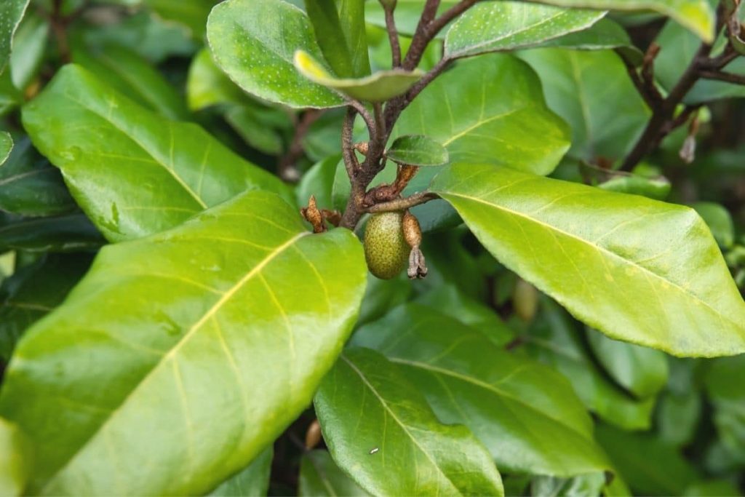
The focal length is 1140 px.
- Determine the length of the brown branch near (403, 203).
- 0.7 in
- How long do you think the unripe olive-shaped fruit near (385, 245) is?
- 0.6 in
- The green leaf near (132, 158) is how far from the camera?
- 11.9 in
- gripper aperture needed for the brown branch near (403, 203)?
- 0.1 in
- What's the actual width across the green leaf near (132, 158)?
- 1.3 in
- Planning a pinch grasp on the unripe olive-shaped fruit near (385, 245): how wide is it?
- 0.4 in
